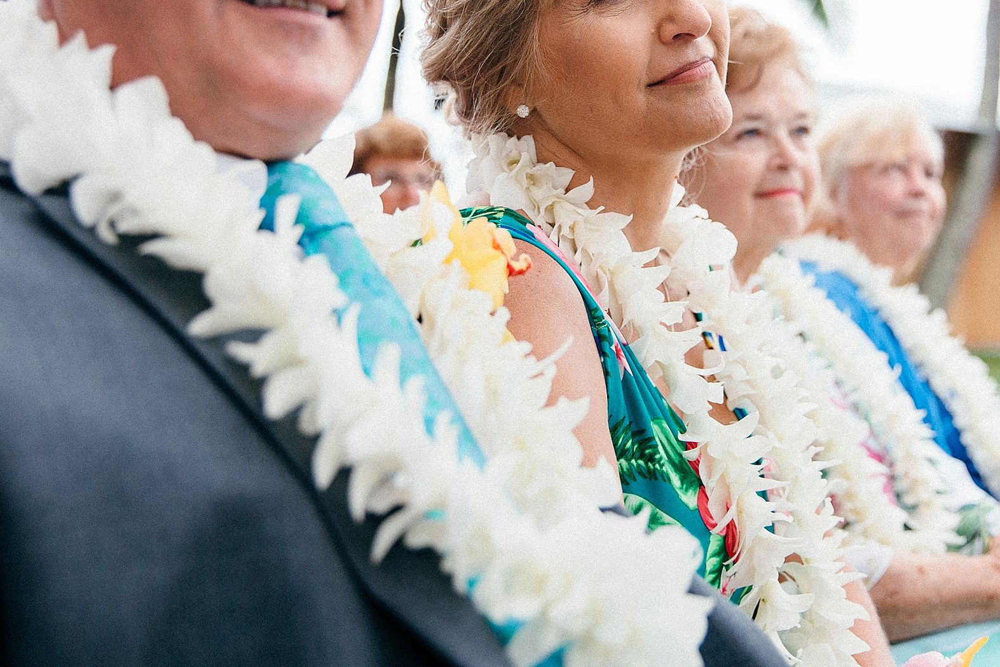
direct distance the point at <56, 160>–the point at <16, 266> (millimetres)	77
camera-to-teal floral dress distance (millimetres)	1184
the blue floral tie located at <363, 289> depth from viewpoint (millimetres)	1013
